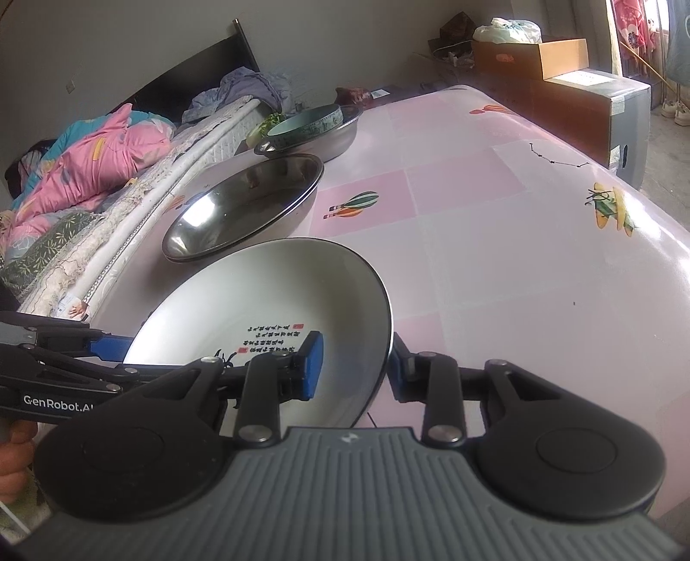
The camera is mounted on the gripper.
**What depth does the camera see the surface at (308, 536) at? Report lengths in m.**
0.033 metres, roughly.

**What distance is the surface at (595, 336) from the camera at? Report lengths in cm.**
The depth is 13.5 centimetres.

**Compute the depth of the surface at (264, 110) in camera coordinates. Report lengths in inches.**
That's 62.9 inches.

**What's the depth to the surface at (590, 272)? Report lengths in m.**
Depth: 0.165 metres.

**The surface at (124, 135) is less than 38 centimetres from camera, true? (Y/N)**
N

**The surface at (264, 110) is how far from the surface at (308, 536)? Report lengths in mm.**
The distance is about 1856 millimetres.

